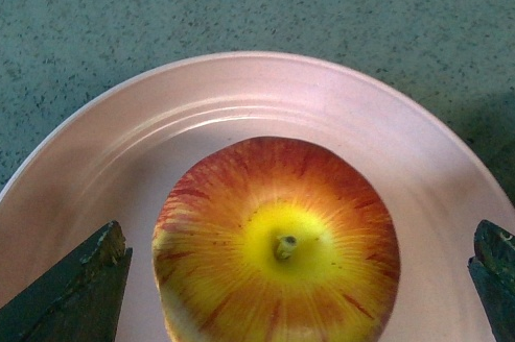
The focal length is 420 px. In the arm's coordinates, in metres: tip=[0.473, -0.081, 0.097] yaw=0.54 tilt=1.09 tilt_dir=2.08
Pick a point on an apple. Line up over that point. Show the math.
Apple: at (277, 258)
Spot straight below the gripper: (289, 231)
Gap right in the image ≈ -0.003 m
Gap up in the image ≈ -0.007 m
Image right, in the arm's axes = (cos(yaw), sin(yaw)) = (cos(0.54), sin(0.54)) = (0.858, 0.514)
Image up, in the arm's axes = (-sin(yaw), cos(yaw)) = (-0.514, 0.858)
Move = gap right · image right + gap up · image up = -0.003 · (0.858, 0.514) + (-0.007) · (-0.514, 0.858) = (0.001, -0.008) m
Goal = tip + move = (0.473, -0.081) + (0.001, -0.008) = (0.474, -0.089) m
Distance to move = √(0.001² + (-0.008)²) = 0.008 m
Lined up before moving (within 0.02 m)? 0.008 < 0.02, so yes
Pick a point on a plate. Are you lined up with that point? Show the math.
Plate: at (182, 107)
Spot straight below the gripper: (289, 231)
Gap right in the image ≈ -0.036 m
Gap up in the image ≈ 0.070 m
Image right, in the arm's axes = (cos(yaw), sin(yaw)) = (cos(0.54), sin(0.54)) = (0.858, 0.514)
Image up, in the arm's axes = (-sin(yaw), cos(yaw)) = (-0.514, 0.858)
Move = gap right · image right + gap up · image up = -0.036 · (0.858, 0.514) + 0.070 · (-0.514, 0.858) = (-0.067, 0.042) m
Goal = tip + move = (0.473, -0.081) + (-0.067, 0.042) = (0.406, -0.039) m
Distance to move = √((-0.067)² + 0.042²) = 0.079 m
Lined up (within 0.02 m)? 0.079 ≥ 0.02, so no
